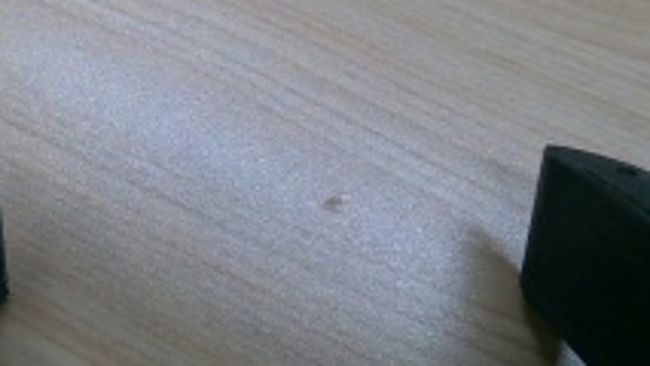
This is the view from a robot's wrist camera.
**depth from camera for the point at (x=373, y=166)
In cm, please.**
11.6cm

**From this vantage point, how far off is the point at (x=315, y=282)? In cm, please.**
10.6cm

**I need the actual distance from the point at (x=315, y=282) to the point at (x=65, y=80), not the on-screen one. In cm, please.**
5.7cm

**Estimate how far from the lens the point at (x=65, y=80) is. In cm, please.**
11.4cm

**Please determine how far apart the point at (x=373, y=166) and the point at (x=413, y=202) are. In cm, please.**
0.9cm

